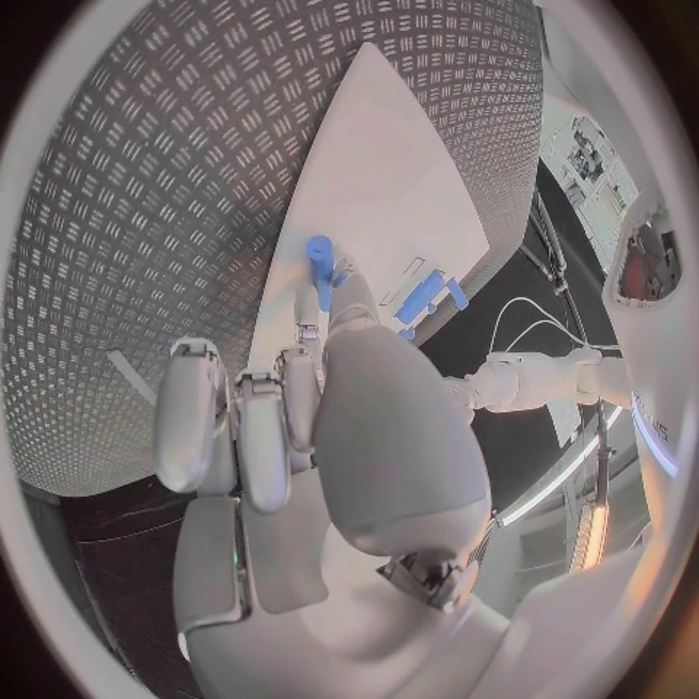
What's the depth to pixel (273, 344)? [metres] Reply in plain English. Maybe 0.164 metres.
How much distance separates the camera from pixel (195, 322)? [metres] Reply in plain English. Pixel (195, 322) sits about 0.102 metres away.
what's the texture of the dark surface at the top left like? it's covered in a raised pattern of short parallel lines, like metal tread plate.
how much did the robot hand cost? i can't tell its price from the photo.
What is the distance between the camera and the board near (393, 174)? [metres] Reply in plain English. Roughly 0.094 metres from the viewpoint.
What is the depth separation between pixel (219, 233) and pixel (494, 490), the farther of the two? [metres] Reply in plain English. Pixel (494, 490) sits 0.746 metres further back.
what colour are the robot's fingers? they're a light silvery grey.
